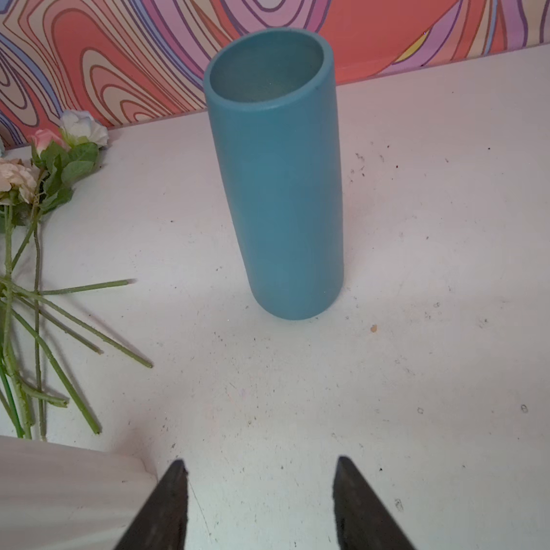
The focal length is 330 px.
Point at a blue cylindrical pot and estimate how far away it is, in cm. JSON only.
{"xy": [271, 73], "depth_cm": 20.3}
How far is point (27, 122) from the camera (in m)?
0.63
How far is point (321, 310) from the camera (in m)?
0.33
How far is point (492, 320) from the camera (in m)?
0.30
